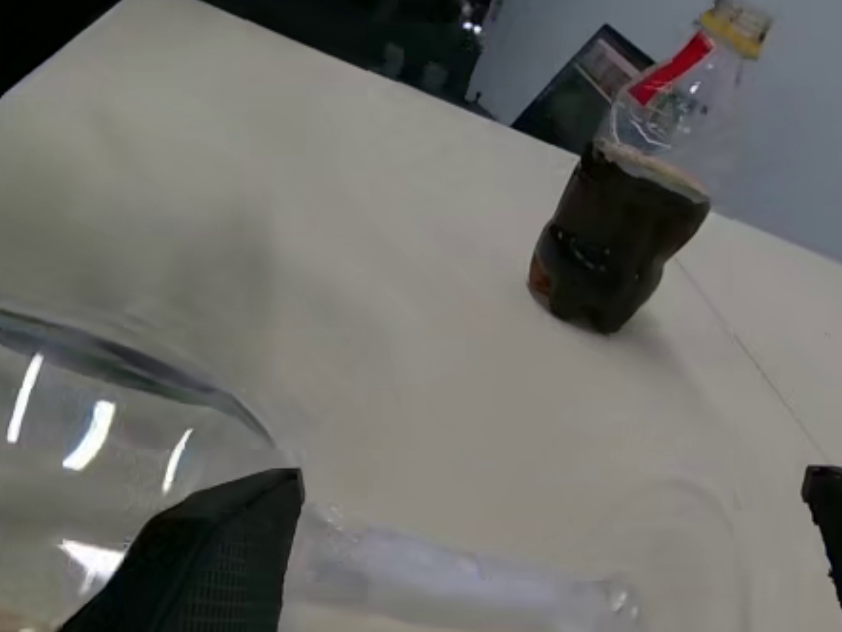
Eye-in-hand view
the dark drink at (631, 210) width (real) = 0.06 m
the bottle at (652, 170) max extent = 0.15 m
the dark drink at (631, 210) z-depth = 0.33 m
